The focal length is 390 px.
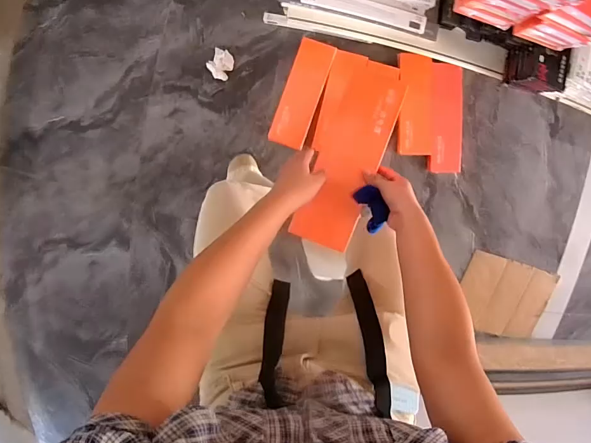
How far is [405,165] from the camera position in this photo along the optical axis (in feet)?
3.92

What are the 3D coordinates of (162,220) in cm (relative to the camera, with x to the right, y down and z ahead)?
(-45.4, 0.4, 127.5)

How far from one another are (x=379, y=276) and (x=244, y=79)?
78.0cm

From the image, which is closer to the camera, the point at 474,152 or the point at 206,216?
the point at 206,216

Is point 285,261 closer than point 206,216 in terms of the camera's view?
No

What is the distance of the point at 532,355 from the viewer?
1.34 meters

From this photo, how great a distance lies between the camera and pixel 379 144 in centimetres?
64.3

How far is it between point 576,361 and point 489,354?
0.46m

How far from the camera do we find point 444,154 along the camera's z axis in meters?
1.14

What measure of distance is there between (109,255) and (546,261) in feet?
5.45

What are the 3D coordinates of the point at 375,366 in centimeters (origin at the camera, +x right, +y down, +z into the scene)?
(11.5, 21.6, 53.7)

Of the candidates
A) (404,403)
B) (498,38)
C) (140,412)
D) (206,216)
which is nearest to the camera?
(140,412)

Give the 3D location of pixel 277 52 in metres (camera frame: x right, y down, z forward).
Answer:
(-0.060, -0.519, 1.119)

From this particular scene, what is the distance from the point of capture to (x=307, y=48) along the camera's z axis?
1.03 meters

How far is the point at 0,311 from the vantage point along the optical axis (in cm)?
144.0

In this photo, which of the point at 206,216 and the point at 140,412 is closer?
the point at 140,412

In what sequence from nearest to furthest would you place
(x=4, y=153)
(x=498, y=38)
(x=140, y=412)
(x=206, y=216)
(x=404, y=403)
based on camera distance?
(x=140, y=412) → (x=404, y=403) → (x=206, y=216) → (x=498, y=38) → (x=4, y=153)

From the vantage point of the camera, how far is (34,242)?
51.28 inches

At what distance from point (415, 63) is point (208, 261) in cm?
91.9

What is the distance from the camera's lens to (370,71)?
1.07 meters

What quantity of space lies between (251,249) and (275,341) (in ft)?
0.51

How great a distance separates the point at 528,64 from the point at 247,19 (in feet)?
2.77

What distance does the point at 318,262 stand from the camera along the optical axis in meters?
1.19
